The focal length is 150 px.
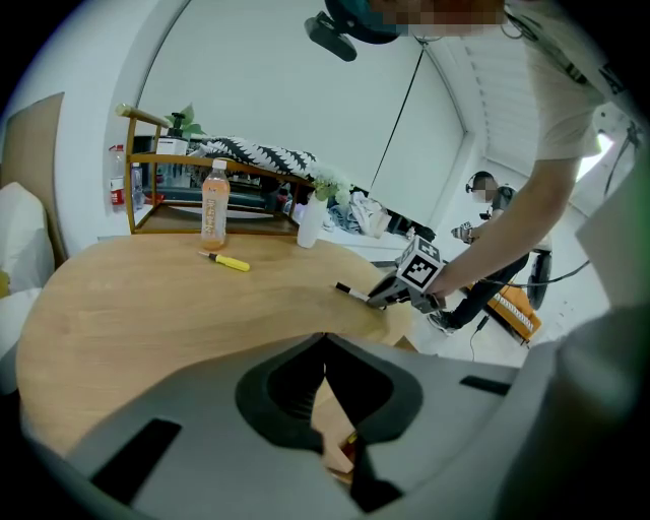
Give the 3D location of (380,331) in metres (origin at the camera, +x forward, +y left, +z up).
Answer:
(0.317, -0.126, -0.161)

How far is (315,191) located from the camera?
18.68 inches

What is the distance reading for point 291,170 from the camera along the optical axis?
0.43 m

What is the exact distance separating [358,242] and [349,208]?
11.78 inches

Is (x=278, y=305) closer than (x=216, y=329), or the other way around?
(x=216, y=329)

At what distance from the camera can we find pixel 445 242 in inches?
97.24

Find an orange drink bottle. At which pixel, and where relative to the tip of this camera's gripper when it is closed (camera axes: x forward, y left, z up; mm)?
[213, 208], offset (189, 261, 172)

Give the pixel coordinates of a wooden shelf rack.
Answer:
(164, 183)

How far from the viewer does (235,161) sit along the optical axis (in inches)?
14.00

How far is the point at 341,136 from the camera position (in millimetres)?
910

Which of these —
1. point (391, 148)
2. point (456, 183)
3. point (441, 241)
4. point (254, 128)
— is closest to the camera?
point (254, 128)

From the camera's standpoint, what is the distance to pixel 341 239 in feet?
3.89

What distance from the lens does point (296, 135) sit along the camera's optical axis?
0.78 meters

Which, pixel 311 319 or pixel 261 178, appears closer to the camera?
pixel 311 319

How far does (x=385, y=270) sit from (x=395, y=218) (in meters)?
0.73

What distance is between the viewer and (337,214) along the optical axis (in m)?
1.31

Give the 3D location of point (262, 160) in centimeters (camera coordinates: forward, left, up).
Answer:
(37.0, 17.3, 27.9)

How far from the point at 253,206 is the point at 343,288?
0.93 m

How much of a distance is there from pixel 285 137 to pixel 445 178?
2.56 m

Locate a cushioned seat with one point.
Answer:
(20, 244)
